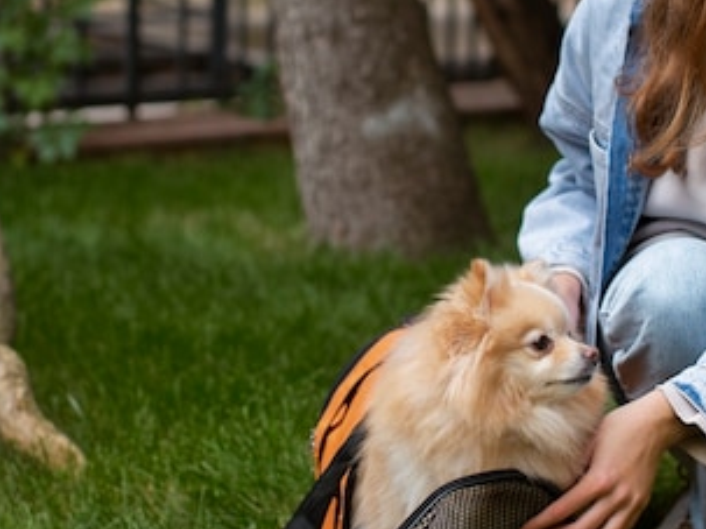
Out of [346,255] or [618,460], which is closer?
[618,460]

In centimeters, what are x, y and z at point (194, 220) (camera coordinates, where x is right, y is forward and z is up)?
(-53, 538, 15)

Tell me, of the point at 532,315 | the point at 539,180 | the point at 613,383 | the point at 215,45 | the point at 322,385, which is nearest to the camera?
the point at 532,315

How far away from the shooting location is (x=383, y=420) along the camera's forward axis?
7.63 ft

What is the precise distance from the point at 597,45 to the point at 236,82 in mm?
4858

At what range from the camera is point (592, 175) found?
109 inches

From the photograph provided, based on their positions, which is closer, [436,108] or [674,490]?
[674,490]

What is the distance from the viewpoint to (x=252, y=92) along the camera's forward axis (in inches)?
275

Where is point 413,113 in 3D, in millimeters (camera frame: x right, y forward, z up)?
(180, 4747, 450)

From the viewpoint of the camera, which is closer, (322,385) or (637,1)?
(637,1)

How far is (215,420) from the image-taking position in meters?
3.28

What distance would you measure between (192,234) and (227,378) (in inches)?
65.2

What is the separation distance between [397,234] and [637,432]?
8.19ft

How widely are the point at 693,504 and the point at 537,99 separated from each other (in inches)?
143

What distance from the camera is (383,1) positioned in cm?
469

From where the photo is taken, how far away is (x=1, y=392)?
3289 millimetres

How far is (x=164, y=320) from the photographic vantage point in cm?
405

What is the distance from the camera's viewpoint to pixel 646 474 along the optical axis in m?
2.28

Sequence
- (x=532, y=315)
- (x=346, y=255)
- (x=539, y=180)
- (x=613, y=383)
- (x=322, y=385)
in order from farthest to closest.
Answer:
(x=539, y=180) > (x=346, y=255) > (x=322, y=385) > (x=613, y=383) > (x=532, y=315)

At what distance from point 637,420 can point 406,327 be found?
1.48 ft

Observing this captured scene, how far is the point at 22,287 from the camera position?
14.4 ft

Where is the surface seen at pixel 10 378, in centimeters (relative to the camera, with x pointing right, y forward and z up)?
(-70, 332, -23)

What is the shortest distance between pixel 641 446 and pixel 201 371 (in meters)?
1.52
